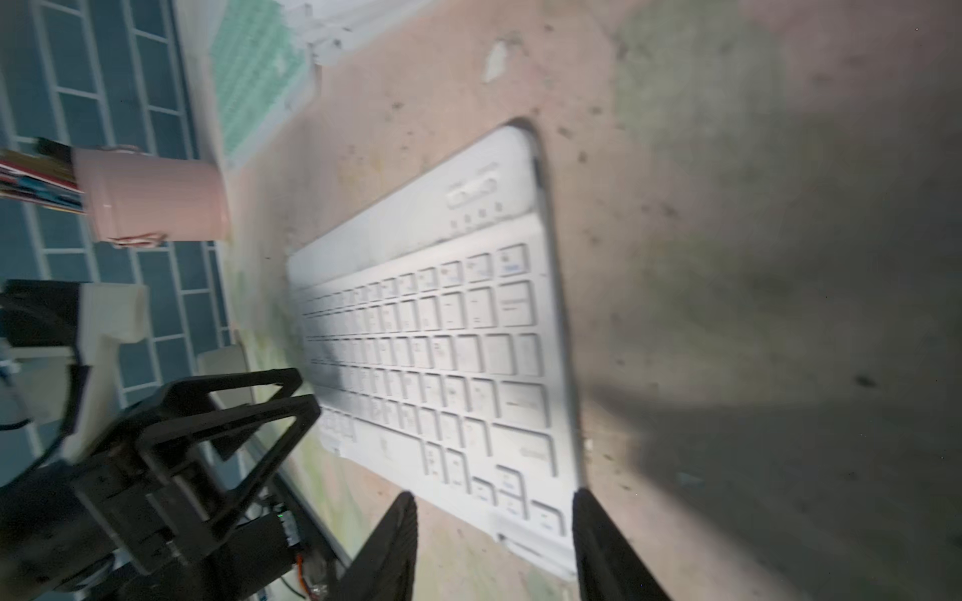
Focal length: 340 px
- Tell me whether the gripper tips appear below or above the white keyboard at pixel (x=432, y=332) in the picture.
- Below
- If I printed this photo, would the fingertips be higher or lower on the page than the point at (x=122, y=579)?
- Higher
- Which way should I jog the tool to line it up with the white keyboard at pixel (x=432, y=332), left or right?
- Left
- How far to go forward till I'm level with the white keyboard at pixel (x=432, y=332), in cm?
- 7.7 cm
